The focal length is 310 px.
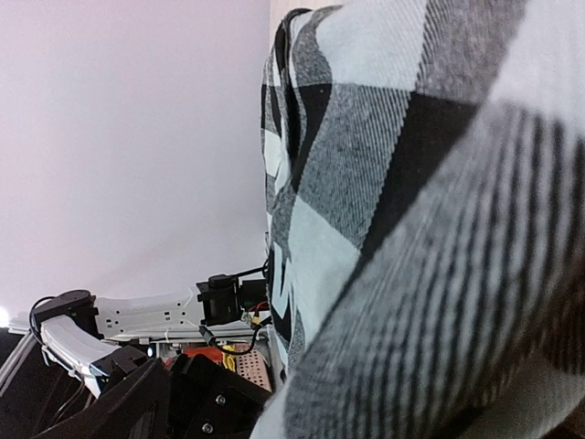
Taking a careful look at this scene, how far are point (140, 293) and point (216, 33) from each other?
0.68m

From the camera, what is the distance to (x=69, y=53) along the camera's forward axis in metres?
0.54

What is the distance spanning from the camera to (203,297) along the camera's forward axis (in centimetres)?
52.1

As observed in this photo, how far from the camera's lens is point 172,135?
661mm

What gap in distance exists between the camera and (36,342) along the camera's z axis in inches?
13.16

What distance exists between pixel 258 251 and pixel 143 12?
66.2 centimetres

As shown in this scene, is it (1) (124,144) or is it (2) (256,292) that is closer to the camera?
(2) (256,292)

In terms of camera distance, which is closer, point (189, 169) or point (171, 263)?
point (189, 169)

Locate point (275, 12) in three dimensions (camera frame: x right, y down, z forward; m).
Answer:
(-0.035, -0.395, 0.508)

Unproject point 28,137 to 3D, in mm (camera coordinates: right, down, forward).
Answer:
(-674, -205, 574)

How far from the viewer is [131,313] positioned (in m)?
0.46

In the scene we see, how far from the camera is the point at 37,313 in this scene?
0.34 m

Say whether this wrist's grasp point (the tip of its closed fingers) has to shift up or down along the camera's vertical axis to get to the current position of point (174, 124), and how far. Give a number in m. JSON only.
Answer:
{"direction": "up", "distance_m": 0.266}

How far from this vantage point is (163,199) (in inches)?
27.48

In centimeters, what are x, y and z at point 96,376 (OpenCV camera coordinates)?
(-21.1, 16.9, 25.8)

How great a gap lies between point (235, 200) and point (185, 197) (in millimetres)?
121

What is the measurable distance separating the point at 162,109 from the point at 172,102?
2.7 centimetres

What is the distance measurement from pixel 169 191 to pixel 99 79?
0.33m

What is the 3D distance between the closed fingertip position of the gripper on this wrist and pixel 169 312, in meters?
0.47

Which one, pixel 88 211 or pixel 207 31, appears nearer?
pixel 207 31

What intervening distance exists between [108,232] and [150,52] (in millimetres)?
448

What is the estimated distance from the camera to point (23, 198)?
0.61 metres

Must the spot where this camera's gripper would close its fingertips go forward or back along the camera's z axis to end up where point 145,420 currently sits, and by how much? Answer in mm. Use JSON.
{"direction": "back", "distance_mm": 31}

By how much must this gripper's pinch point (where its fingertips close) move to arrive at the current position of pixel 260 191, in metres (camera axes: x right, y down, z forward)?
(-0.080, -0.117, 0.645)

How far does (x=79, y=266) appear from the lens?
69.5cm
